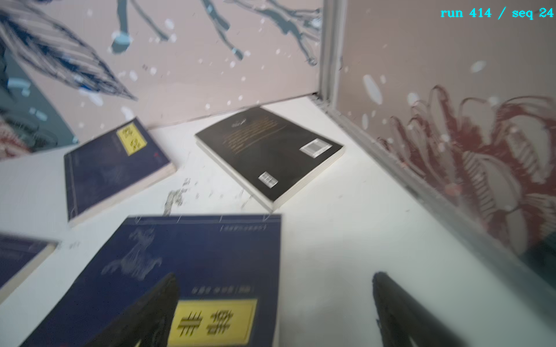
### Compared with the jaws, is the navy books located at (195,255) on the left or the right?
Left.

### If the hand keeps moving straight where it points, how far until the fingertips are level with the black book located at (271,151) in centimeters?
21.2 centimetres.

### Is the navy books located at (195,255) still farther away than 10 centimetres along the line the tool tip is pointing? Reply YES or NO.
NO.

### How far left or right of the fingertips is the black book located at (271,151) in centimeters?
Left by 1.0 centimetres.

